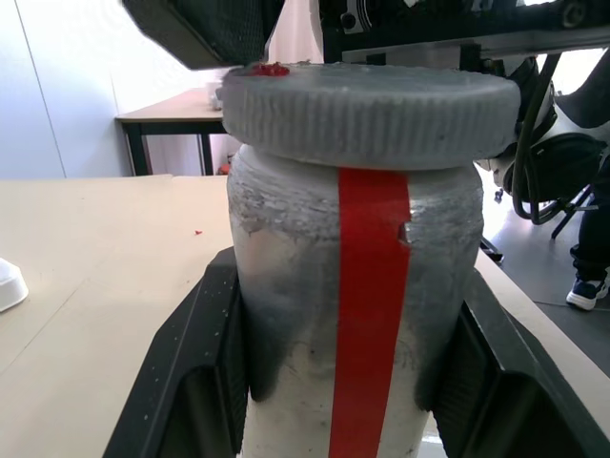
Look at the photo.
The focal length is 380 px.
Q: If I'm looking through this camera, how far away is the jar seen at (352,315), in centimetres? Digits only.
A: 6.0
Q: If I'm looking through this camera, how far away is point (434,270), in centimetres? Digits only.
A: 5.9
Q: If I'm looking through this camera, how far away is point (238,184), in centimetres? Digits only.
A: 6.3
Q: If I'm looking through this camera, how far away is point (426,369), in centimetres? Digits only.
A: 6.8
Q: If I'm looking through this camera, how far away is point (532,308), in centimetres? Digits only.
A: 30.1
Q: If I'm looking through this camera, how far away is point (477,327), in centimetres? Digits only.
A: 6.4
